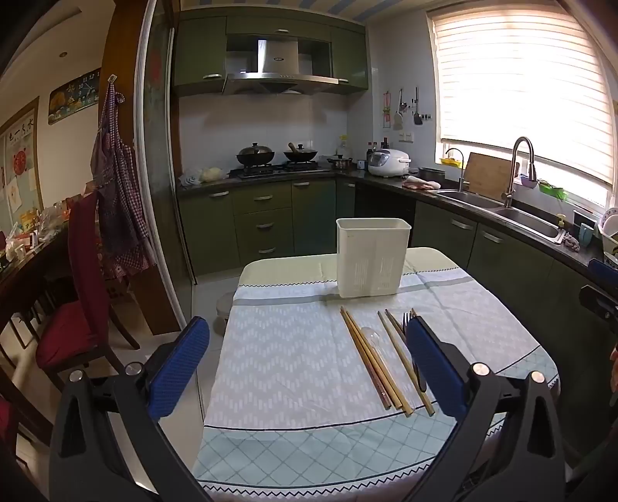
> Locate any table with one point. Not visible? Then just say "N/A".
[294, 386]
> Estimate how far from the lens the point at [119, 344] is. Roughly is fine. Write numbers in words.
Forty-six inches
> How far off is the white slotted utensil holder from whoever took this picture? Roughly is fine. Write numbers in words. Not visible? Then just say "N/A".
Eighteen inches
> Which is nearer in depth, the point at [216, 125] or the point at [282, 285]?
The point at [282, 285]
